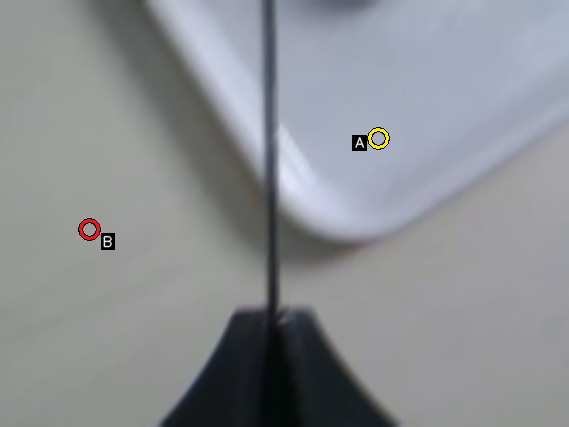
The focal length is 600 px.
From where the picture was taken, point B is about 18.9 cm away.
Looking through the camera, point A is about 20.8 cm away.
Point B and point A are 10.1 cm apart.
